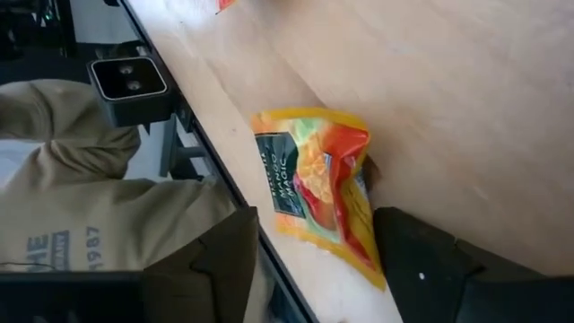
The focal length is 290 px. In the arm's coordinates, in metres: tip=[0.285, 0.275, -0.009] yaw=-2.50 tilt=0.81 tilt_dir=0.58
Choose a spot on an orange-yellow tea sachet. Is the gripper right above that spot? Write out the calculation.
Orange-yellow tea sachet: pixel (311, 139)
Spot straight below the gripper: (316, 212)
Gap right in the picture ~ 0.002 m
Gap up in the picture ~ 0.029 m
Picture right, in the arm's axes = (cos(yaw), sin(yaw)) = (cos(-2.50), sin(-2.50)) = (-0.801, -0.598)
Picture up, in the arm's axes = (-sin(yaw), cos(yaw)) = (0.598, -0.801)
Move = gap right * picture right + gap up * picture up = 0.002 * (-0.801, -0.598) + 0.029 * (0.598, -0.801) = (0.016, -0.024) m
Target = tip + move = (0.285, 0.275) + (0.016, -0.024) = (0.301, 0.251) m
Length of the move = sqrt(0.016**2 + (-0.024)**2) = 0.029 m
Lined up (within 0.02 m)? 0.029 >= 0.02, so no
